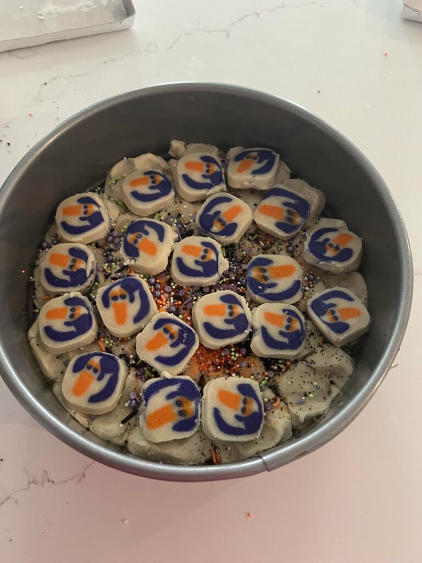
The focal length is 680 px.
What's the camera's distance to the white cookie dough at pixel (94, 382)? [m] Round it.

0.37

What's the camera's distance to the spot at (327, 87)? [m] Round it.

0.46

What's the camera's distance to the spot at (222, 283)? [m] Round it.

0.41

